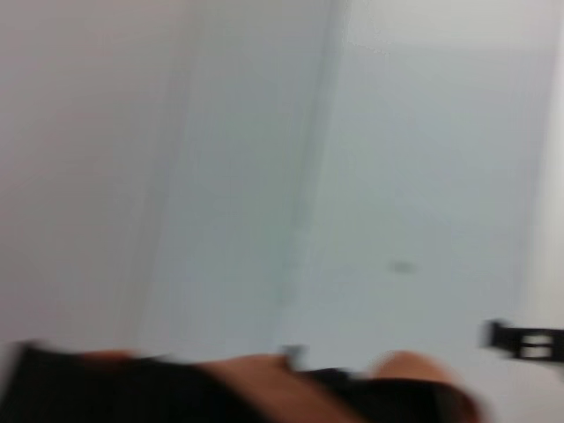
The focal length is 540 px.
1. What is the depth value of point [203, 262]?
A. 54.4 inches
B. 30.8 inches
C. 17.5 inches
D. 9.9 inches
B.
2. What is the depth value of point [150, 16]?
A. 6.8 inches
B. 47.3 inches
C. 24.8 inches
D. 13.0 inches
C.
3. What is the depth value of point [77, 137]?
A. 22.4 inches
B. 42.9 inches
A.
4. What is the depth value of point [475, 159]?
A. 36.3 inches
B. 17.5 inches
A.
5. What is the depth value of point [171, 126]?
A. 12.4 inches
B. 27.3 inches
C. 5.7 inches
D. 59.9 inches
B.
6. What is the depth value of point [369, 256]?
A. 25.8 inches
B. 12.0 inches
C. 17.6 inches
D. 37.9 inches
D.
